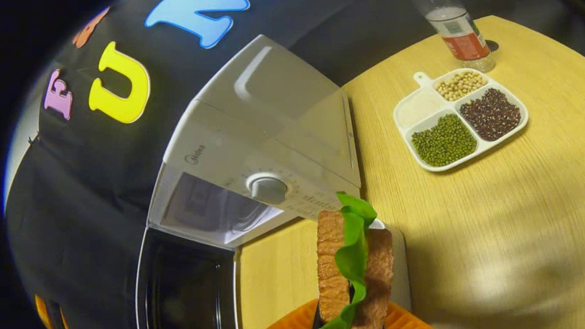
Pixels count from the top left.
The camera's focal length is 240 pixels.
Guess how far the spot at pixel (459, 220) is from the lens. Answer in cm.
About 17.5 centimetres from the camera.

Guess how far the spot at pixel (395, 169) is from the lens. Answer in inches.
Its depth is about 11.0 inches.

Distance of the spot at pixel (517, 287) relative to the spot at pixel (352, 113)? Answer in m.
~0.406 metres

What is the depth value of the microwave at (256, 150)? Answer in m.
It's 0.209 metres away.

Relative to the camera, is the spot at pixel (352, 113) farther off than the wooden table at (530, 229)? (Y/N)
Y

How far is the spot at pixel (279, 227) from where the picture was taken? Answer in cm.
Roughly 43.9 centimetres from the viewpoint.

